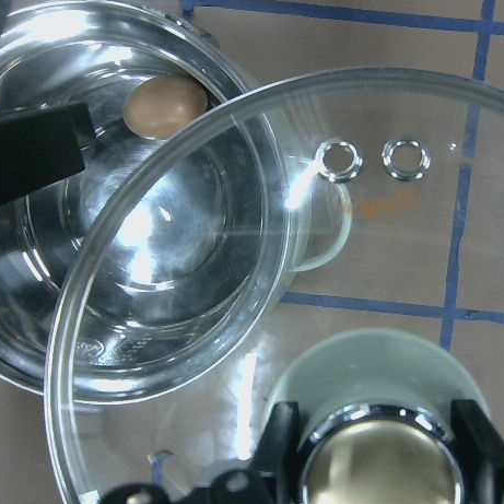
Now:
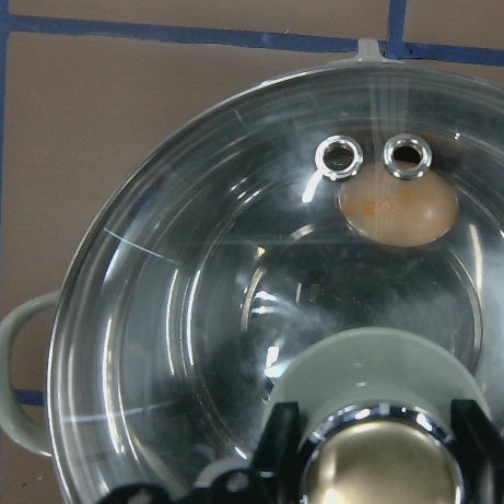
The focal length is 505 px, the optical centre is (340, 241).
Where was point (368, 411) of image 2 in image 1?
moved
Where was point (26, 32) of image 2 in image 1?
out of view
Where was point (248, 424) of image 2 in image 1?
[66, 265]
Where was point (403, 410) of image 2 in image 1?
moved
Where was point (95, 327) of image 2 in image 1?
out of view
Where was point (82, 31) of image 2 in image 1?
out of view
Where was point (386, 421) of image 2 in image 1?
moved
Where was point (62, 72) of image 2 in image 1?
out of view
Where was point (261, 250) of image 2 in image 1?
hidden
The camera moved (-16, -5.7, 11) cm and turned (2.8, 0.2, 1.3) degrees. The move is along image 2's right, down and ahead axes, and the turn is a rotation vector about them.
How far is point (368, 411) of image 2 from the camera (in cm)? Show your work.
In image 1: it moved, so can't triangulate
Estimated depth: about 13.1 cm
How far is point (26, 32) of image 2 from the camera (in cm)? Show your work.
In image 1: out of view, so can't triangulate
Estimated depth: about 30.8 cm
